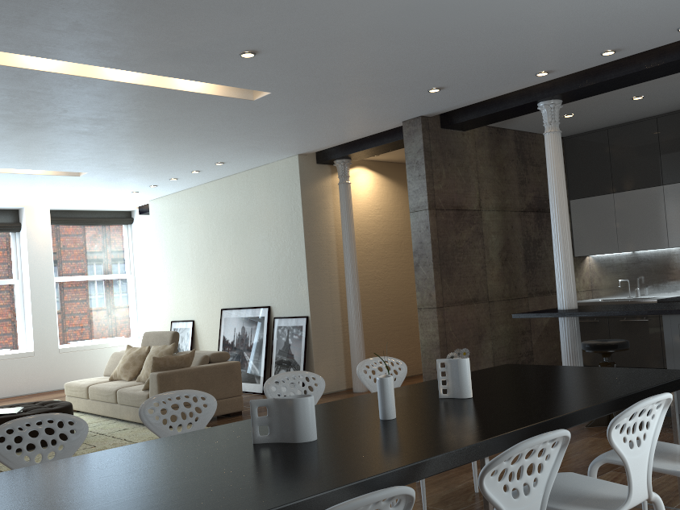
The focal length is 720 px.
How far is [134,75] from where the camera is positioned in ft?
18.2

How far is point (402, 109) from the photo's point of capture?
7019 millimetres

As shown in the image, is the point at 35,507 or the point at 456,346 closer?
the point at 35,507

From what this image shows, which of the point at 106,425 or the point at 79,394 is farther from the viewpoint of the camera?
the point at 79,394

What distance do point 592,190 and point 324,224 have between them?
3.34 meters

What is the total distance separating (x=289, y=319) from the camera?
29.7ft

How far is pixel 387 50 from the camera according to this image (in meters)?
5.23

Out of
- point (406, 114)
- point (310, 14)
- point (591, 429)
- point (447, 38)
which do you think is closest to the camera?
point (310, 14)

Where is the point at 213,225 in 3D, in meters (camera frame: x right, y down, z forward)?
(-1.84, -0.43, 10.40)

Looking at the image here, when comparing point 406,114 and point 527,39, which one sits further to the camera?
point 406,114

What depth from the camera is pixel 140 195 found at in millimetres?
11215

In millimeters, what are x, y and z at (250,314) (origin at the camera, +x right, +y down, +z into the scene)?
(-1216, 811, 9695)

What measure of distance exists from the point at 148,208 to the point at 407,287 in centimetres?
516

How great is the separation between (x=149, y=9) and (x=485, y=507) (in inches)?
129

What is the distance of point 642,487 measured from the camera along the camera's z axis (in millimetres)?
2566

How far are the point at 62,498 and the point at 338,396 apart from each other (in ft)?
21.6

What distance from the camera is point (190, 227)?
10.9 meters

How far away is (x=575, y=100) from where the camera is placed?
6.79 meters

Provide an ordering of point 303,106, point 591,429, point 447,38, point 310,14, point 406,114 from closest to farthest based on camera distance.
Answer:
1. point 310,14
2. point 447,38
3. point 591,429
4. point 303,106
5. point 406,114

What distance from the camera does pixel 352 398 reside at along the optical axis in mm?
3616

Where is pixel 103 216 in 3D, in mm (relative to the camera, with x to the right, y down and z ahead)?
(-4187, -685, 12660)

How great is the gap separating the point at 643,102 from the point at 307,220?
4002mm

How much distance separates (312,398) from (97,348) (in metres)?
10.3
